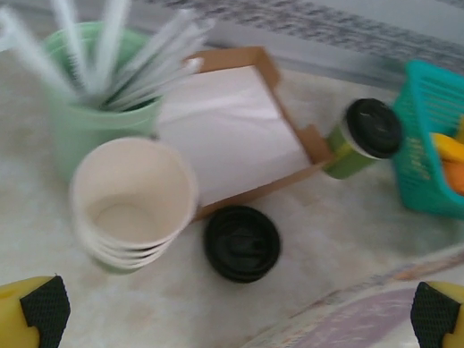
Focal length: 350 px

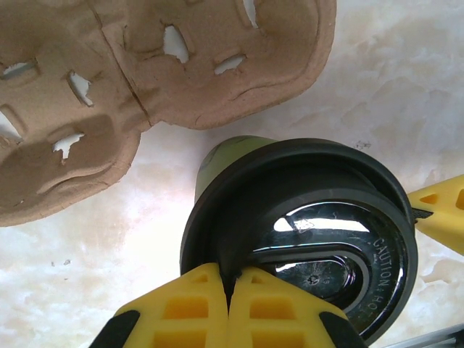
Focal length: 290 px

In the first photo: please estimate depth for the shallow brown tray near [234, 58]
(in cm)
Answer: 52.7
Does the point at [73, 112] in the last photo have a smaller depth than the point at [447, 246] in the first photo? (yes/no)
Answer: yes
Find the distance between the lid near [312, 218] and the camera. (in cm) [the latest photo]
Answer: 8.9
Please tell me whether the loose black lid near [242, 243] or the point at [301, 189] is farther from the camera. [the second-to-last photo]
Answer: point at [301, 189]
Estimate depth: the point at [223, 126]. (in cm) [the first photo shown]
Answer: 48.9
